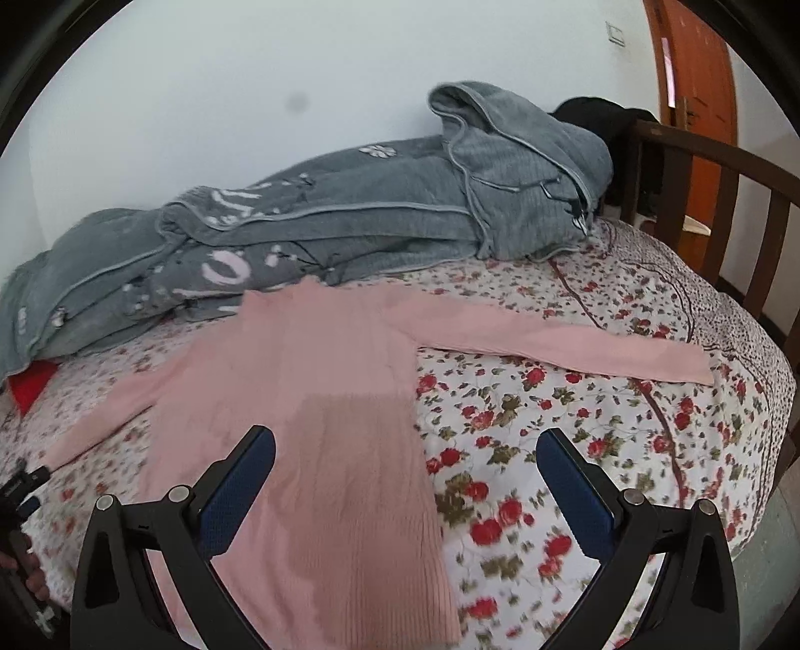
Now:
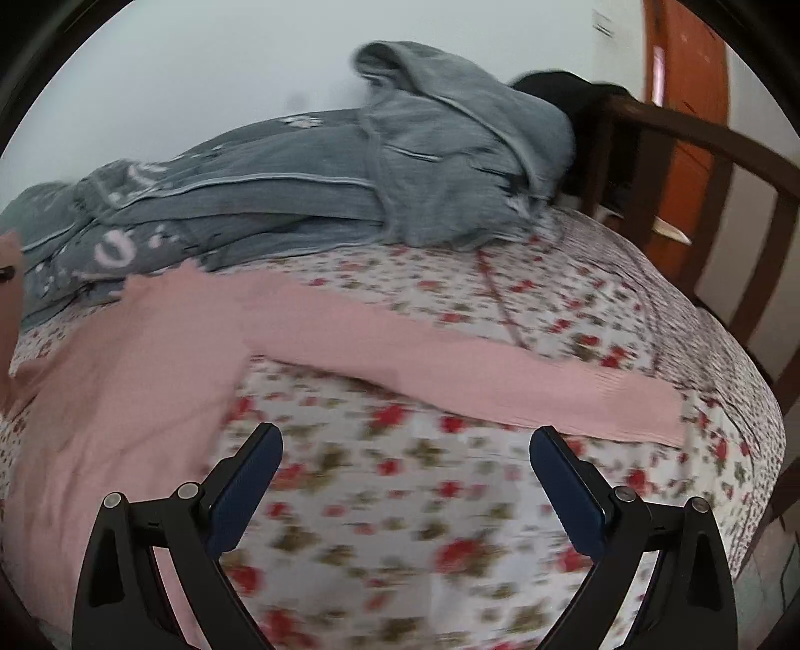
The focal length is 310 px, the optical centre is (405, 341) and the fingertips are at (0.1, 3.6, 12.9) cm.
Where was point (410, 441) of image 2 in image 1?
[553, 389]
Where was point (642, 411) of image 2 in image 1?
[684, 363]
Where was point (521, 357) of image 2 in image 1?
[601, 335]
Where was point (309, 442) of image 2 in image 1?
[488, 397]
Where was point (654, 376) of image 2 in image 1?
[689, 342]
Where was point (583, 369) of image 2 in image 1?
[642, 340]
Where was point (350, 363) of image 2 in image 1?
[494, 346]
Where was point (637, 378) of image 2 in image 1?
[678, 344]
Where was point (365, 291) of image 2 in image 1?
[480, 297]
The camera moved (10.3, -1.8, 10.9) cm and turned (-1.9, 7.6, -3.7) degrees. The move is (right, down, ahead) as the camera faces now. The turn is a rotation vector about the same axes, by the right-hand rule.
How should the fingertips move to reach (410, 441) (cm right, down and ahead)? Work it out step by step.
Same point in image 1: (553, 389)
Lens distortion: too large to triangulate
Estimated depth ≈ 19.4 cm
Right of the camera ≈ 0.3 cm
Down from the camera ≈ 6.5 cm
Offset = (right, down, depth) − fingertips = (0.3, 6.5, 19.4) − (0.1, 3.6, 12.9) = (0.2, 2.9, 6.5) cm
Between the fingers? no
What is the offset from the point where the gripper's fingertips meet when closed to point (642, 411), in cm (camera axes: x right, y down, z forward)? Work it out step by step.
Same point in image 1: (684, 363)
Lens distortion: large, but it mostly cancels out here
With the camera's turn undone = (684, 363) rotated by (1.9, -7.6, 3.7) degrees = (615, 366)
Disparity in y = 366 − 411 = -45 px
Pixels from centre = 366 − 341 = 25 px
Depth = (focal length × move down − pixels from centre × move ahead) / disparity = (310 × (-1.8) − 25 × 10.9) / (-45) = (-558 − 272.5) / (-45) = -830.5 / (-45) = 18.5 cm
Right of the camera ≈ 18.6 cm
Down from the camera ≈ 5.5 cm
Offset = (right, down, depth) − fingertips = (18.6, 5.5, 18.5) − (0.1, 3.6, 12.9) = (18.5, 1.9, 5.6) cm
Between the fingers? no
